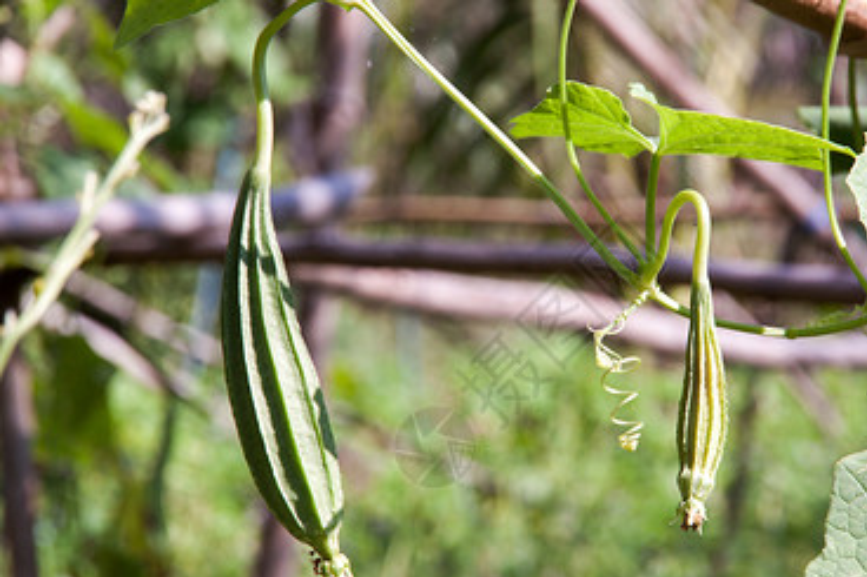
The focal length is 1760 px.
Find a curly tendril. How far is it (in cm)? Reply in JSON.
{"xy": [620, 368], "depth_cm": 83.1}
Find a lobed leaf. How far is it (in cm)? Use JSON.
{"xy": [585, 121], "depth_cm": 79.6}
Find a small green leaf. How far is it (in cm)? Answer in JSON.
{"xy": [736, 137], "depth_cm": 75.5}
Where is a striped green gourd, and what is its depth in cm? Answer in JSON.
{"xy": [279, 387], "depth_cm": 77.8}
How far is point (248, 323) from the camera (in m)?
0.775
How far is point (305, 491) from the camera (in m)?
0.767
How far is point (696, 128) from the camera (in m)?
0.756
